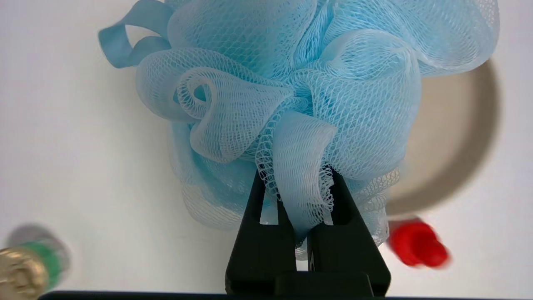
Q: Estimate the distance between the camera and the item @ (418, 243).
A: The depth is 10.4 inches.
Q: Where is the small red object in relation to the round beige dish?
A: The red object is next to the beige dish, close to its lower edge.
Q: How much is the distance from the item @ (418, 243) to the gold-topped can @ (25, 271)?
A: approx 15.7 inches
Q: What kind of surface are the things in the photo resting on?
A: A plain white surface
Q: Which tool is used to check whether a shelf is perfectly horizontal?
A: A spirit level
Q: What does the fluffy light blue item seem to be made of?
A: It seems to be made of soft plastic mesh netting.
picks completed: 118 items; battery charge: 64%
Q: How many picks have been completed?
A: 118 items
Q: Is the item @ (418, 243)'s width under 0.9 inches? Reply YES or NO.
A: NO
